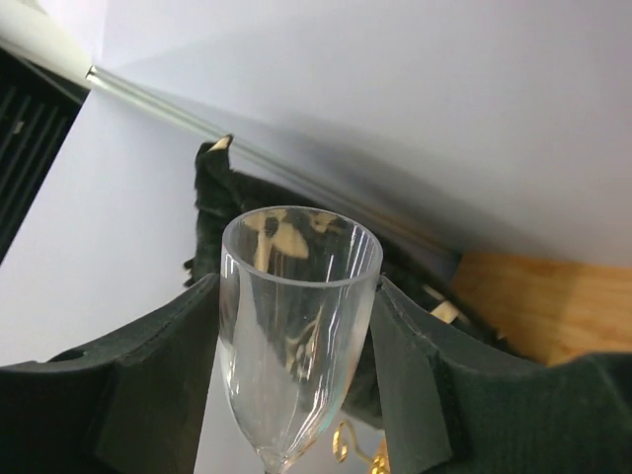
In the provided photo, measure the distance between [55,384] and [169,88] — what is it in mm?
779

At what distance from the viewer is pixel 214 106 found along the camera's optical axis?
2.312 feet

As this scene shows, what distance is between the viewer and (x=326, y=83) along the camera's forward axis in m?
0.407

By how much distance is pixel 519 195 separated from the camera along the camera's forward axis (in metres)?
0.452

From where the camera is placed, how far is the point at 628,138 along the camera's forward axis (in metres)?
0.267

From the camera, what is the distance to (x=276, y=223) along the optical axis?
150 millimetres

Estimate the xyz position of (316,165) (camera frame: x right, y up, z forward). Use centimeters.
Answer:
(0.7, 14.3, 79.5)

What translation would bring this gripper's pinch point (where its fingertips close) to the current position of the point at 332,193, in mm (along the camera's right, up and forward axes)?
(51, 117, 756)

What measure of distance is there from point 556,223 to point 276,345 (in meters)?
0.492

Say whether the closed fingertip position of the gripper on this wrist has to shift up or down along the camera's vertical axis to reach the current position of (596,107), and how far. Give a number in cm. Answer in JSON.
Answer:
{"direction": "up", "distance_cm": 10.4}

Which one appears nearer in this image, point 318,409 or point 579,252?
point 318,409

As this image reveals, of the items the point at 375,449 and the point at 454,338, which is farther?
the point at 375,449

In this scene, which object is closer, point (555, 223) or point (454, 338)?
point (454, 338)

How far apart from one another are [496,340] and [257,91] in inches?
20.64

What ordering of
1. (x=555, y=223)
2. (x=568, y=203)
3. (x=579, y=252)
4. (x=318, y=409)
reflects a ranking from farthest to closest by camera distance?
1. (x=579, y=252)
2. (x=555, y=223)
3. (x=568, y=203)
4. (x=318, y=409)

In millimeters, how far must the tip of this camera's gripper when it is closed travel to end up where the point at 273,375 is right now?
37

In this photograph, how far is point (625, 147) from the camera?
27.9 centimetres

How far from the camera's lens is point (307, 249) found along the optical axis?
0.156 m

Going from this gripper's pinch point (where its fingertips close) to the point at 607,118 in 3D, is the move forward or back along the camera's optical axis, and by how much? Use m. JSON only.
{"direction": "forward", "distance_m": 0.107}

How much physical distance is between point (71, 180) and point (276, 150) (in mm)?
455

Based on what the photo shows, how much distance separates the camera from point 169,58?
0.565 m

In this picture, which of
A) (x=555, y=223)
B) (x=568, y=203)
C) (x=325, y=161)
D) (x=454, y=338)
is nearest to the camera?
(x=454, y=338)

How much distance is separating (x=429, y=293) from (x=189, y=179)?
22.86 inches

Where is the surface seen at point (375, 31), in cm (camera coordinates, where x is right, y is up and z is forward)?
(4.6, 14.8, 27.8)

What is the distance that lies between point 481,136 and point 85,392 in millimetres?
376

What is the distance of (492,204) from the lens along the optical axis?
53.1 centimetres

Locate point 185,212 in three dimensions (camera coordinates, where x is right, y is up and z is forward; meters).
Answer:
(-0.291, 0.049, 0.872)
